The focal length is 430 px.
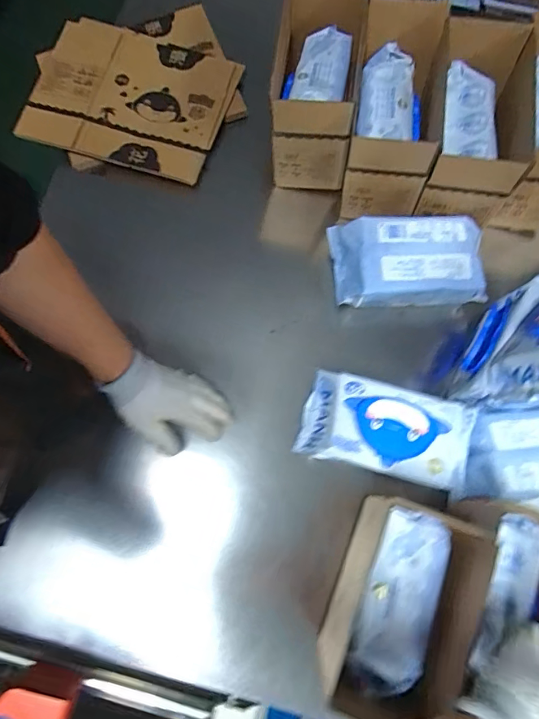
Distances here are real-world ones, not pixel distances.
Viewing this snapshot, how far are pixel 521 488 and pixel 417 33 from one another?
1.857 feet

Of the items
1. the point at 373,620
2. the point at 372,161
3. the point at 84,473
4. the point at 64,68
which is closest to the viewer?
the point at 373,620

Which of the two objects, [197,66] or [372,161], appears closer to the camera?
[372,161]

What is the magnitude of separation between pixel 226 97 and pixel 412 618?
735 mm

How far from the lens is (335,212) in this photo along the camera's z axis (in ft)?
2.24

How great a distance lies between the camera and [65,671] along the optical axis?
515 mm

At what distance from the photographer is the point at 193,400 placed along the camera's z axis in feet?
1.72

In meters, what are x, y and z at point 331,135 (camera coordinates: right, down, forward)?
(0.075, -0.275, 0.538)

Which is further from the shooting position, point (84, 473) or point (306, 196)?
point (306, 196)

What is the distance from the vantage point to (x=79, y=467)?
58.7 centimetres

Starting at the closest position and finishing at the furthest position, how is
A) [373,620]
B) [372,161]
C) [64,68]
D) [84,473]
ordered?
[373,620], [372,161], [84,473], [64,68]

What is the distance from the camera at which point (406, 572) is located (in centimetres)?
44.0

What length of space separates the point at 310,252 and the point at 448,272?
0.29 meters

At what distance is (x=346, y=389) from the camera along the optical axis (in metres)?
0.53

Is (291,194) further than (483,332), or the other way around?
(291,194)

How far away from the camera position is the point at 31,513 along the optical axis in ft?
1.86

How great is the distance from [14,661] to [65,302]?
454 millimetres

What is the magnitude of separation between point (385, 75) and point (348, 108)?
0.368ft

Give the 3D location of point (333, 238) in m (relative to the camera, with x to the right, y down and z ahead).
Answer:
(0.086, -0.166, 0.597)

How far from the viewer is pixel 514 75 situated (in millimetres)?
576

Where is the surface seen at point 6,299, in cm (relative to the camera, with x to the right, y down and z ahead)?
(-26.0, -5.9, 41.3)

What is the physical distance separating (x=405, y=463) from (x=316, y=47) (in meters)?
0.55

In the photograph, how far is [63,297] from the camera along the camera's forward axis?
0.43 m
